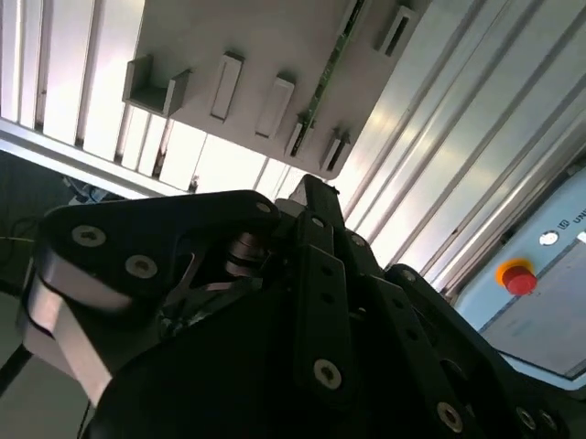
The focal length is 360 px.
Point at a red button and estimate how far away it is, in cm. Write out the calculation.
Pixel: (519, 281)
Opposite edges: (508, 270), (530, 292)
Size in pixels = √((530 − 508)² + (292 − 270)²) = 31 px
Physical size ≈ 3.1 cm
Depth = focal length × physical size / size in pixels = 360 × 3.1 / 31 = 36.0 cm
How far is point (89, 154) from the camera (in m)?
0.366
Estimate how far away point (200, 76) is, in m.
0.314
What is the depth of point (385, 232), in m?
0.400
